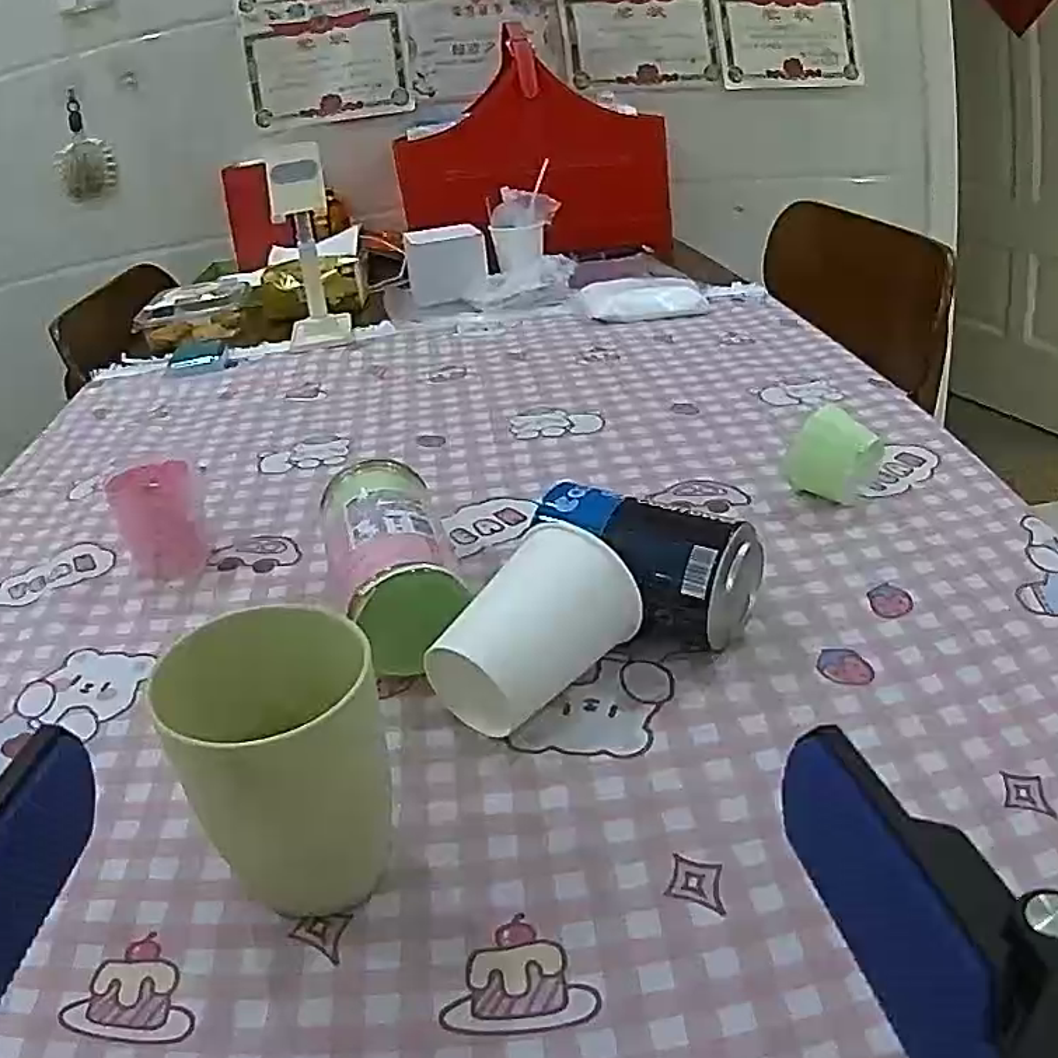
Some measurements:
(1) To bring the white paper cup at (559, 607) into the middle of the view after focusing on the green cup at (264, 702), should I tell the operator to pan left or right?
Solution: right
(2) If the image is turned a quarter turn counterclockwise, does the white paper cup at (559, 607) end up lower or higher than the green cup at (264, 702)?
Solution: higher
